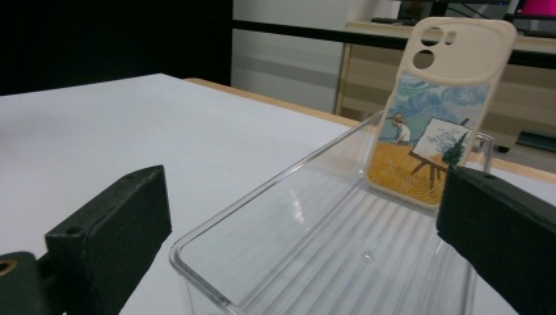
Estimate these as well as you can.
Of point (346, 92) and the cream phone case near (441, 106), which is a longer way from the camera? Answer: Point (346, 92)
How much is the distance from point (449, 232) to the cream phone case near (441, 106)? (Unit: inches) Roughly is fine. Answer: ~8 inches
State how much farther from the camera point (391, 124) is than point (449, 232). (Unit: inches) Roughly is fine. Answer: ~7 inches
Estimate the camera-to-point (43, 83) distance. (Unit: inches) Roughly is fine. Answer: ~41 inches
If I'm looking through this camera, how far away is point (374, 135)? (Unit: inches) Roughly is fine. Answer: ~11 inches
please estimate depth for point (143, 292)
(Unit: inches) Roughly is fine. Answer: ~7 inches
